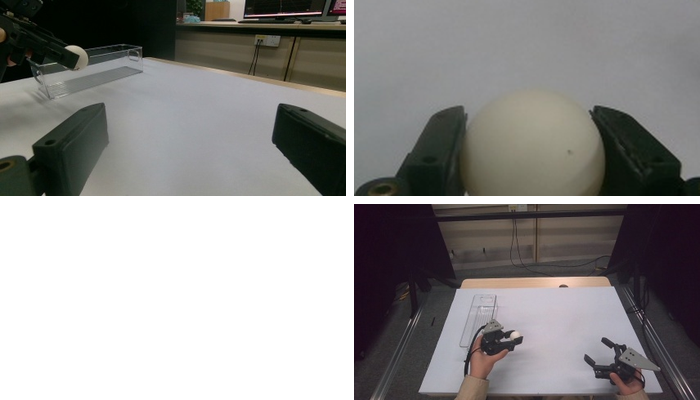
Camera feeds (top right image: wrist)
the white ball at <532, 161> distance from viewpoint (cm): 7.0
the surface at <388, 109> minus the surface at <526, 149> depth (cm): 13.7
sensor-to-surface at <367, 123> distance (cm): 19.5
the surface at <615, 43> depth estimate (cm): 34.2
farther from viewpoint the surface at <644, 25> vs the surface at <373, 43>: surface at <644, 25>
